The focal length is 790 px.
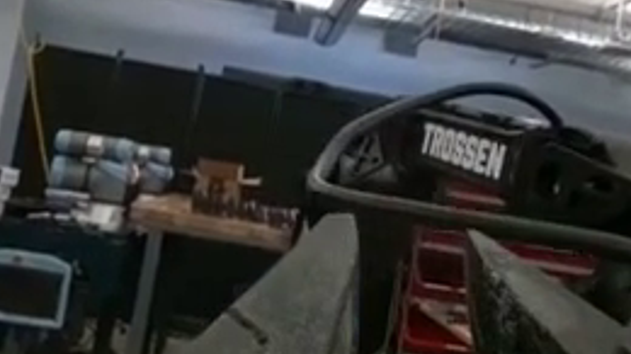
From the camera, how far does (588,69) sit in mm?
5276

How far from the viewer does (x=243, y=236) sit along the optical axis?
260.5 centimetres

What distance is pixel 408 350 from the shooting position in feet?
12.493

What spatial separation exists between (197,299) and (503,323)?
305.1 cm

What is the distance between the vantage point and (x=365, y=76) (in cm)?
518.8

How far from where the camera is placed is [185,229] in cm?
258.5

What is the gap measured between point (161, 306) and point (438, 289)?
62.24 inches

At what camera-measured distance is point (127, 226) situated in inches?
103.92

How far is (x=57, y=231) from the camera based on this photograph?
2.522m

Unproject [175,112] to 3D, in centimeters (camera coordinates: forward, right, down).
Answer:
(413.4, -73.8, -34.6)

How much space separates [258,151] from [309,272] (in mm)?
4082

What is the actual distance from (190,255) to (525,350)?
2.874 meters

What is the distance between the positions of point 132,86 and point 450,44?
2263 millimetres

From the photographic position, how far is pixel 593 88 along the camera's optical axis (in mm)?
5305

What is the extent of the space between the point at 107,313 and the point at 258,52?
279.5cm

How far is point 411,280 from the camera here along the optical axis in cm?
388.2

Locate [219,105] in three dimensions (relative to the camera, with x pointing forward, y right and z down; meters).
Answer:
(4.185, -0.514, -0.390)

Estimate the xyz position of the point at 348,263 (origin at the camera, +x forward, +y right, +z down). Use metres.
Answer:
(0.089, 0.004, 0.010)
